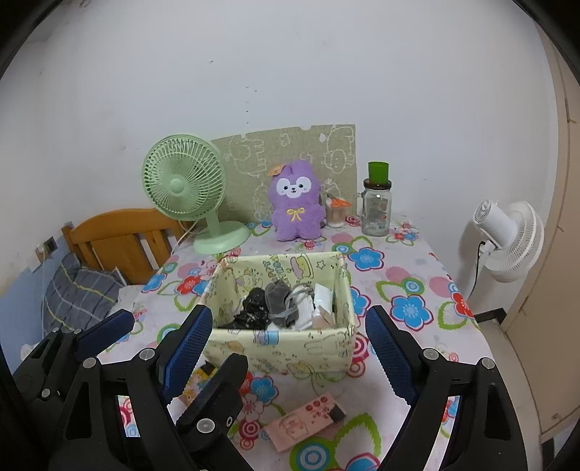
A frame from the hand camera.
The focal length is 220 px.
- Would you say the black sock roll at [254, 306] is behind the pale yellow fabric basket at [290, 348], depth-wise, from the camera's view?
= Yes
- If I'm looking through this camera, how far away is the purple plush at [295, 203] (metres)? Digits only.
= 0.552
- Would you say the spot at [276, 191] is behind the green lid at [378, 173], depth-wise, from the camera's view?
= Yes
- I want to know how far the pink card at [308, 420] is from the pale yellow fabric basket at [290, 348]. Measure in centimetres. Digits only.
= 9.6
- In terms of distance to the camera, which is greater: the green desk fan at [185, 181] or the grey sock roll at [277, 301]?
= green desk fan
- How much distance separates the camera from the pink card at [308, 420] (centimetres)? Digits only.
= 20.1
